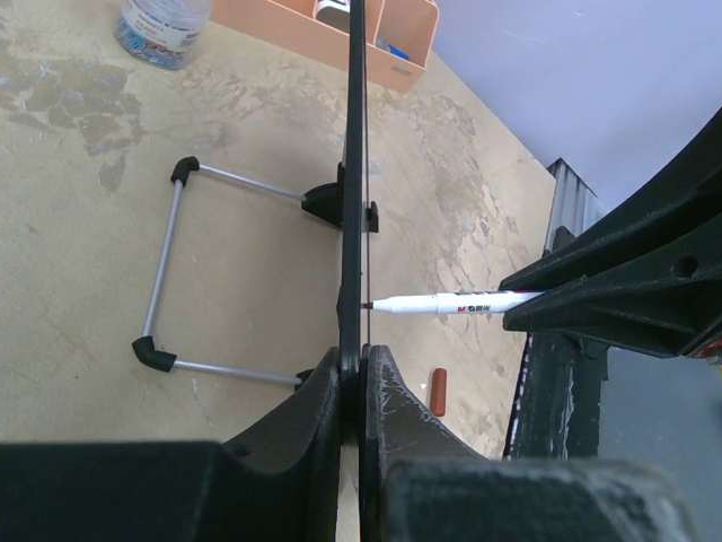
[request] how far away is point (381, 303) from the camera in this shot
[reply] 0.224 m
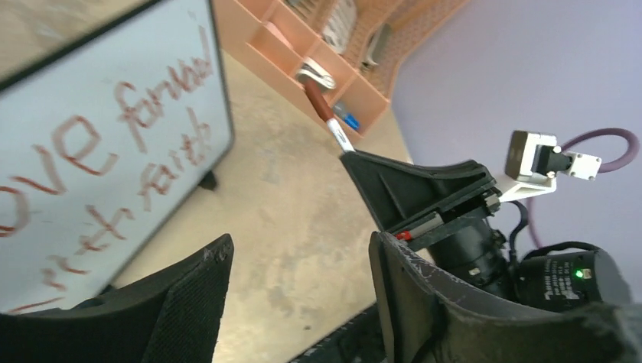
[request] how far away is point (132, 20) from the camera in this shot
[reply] 0.229 m
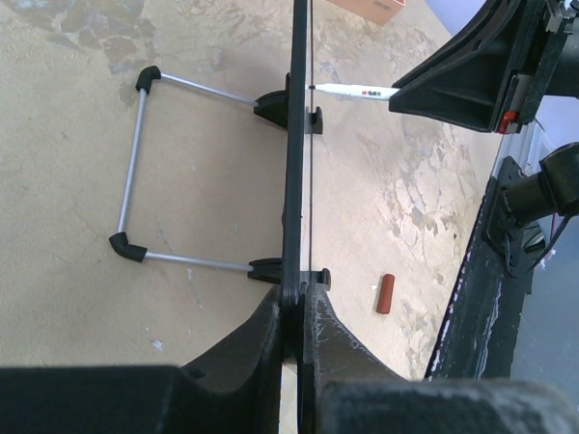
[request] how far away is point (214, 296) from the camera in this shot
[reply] 0.312 m
